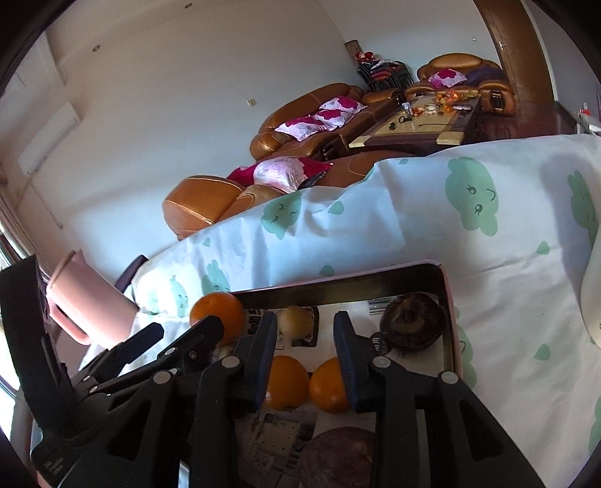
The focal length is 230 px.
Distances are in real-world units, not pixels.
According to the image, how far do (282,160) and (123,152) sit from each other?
1730mm

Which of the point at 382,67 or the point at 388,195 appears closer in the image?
the point at 388,195

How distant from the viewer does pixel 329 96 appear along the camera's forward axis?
253.8 centimetres

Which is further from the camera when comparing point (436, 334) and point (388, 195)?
point (388, 195)

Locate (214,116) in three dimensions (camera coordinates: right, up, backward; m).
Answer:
(-0.978, 1.564, -2.061)

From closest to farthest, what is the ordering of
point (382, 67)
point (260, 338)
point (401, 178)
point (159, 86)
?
1. point (260, 338)
2. point (401, 178)
3. point (159, 86)
4. point (382, 67)

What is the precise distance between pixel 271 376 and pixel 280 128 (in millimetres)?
2513

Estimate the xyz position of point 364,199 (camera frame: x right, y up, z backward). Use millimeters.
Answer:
(49, 47, -177)

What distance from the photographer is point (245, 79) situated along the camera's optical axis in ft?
6.921

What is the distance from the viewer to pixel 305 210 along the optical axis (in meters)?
0.207

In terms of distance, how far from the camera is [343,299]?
0.168 meters

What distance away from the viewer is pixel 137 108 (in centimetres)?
150.9

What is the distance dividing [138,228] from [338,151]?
210.4 cm

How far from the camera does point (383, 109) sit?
7.423 feet

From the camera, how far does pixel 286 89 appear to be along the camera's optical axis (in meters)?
2.461

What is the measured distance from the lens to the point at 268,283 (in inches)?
9.01

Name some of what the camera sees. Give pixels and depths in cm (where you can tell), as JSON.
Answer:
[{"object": "dark brown fruit", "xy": [412, 326], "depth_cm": 12.0}, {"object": "small yellow-brown fruit", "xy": [297, 320], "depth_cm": 17.9}, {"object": "dark reddish fruit", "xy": [338, 458]}, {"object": "tray", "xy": [338, 287], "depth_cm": 15.6}, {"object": "pink cup", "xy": [88, 300]}]

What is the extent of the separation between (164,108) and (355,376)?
8.883ft
